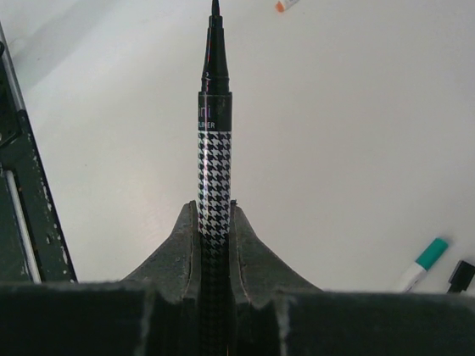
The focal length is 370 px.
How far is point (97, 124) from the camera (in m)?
0.507
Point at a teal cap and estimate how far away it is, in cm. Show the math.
Pixel: (438, 247)
Edges: (421, 266), (443, 240)
Apparent size = sqrt((443 - 421)**2 + (266 - 240)**2) = 34 px
Real size ~ 3.0 cm
Depth = focal length * real size / apparent size = 370 * 3.0 / 34 = 32.6 cm
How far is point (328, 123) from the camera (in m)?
0.392
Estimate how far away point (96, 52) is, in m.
0.539
